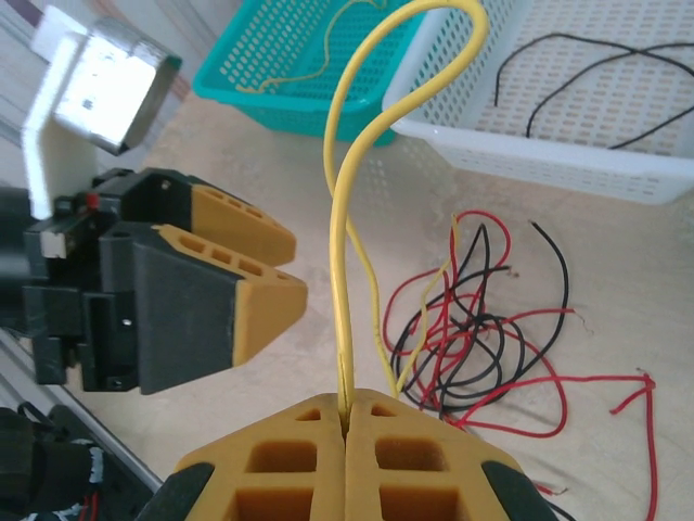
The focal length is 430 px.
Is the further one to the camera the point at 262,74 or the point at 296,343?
the point at 262,74

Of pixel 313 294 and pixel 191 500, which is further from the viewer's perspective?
pixel 313 294

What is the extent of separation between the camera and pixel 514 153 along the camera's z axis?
0.986 feet

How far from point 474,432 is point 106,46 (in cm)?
33.4

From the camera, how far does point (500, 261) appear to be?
14.91 inches

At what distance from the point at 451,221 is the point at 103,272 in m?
0.330

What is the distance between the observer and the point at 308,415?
0.266 ft

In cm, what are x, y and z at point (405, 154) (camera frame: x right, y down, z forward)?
(6.7, -11.3, 46.9)

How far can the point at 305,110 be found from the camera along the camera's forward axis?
40.8cm

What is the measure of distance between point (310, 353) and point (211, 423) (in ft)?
0.406

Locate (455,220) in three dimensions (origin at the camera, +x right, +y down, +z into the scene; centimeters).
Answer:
(10.7, -3.6, 41.0)

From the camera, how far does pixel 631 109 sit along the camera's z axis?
1.253 feet

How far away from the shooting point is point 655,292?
0.322 metres

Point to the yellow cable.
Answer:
[346, 217]

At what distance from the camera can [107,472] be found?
43.6 cm

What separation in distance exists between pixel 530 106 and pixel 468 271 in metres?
0.183

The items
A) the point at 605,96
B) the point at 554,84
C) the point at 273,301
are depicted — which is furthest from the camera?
the point at 554,84

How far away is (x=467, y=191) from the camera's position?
420mm
